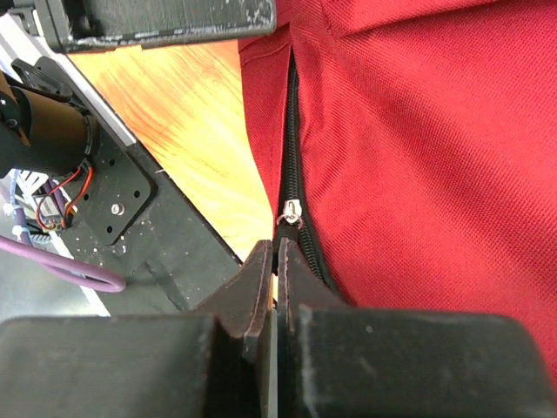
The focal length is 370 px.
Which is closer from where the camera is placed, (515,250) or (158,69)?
(515,250)

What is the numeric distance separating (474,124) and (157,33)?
0.145 metres

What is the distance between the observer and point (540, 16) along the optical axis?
16.6 centimetres

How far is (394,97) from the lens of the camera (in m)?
0.195

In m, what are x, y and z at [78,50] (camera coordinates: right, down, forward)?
(-0.076, -0.060, 0.140)

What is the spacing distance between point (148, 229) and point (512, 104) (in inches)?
10.22

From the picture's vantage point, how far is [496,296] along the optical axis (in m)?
0.174

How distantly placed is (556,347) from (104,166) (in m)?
0.327

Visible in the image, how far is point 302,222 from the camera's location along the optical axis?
0.218 metres

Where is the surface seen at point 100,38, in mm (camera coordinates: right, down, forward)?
(-68, -65, 141)

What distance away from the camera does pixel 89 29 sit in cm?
13.9

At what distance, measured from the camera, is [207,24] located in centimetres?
14.9

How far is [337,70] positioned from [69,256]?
11.00 inches

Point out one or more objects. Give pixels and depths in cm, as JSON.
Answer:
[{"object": "red fabric", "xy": [474, 174], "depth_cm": 17.4}, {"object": "black zipper", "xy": [291, 212], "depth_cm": 21.8}]

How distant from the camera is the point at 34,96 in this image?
0.922ft

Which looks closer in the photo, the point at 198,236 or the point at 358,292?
the point at 358,292

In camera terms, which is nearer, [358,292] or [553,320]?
[553,320]

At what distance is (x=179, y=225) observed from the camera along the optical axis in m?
0.294
